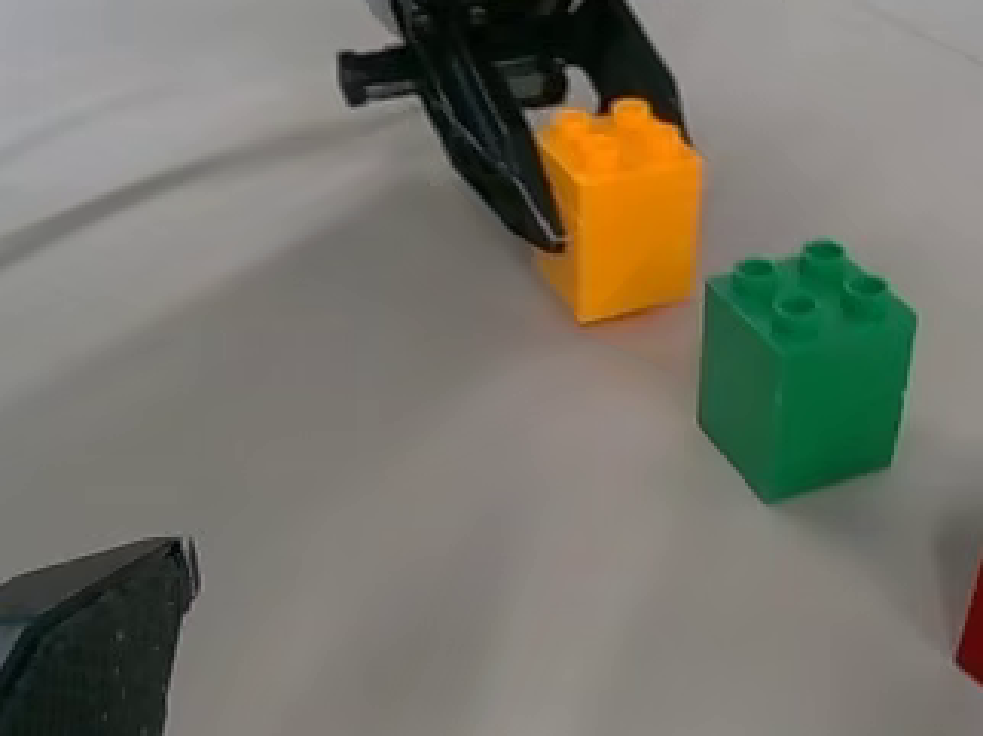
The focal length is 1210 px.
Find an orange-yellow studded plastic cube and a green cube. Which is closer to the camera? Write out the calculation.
Orange-yellow studded plastic cube: pixel (624, 172), depth ≈ 27.9 cm
Green cube: pixel (807, 334), depth ≈ 22.8 cm
Compare the depths: 22.8 < 27.9
Closer: green cube
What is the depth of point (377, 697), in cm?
21.0
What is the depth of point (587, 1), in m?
0.340
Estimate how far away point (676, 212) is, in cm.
28.8
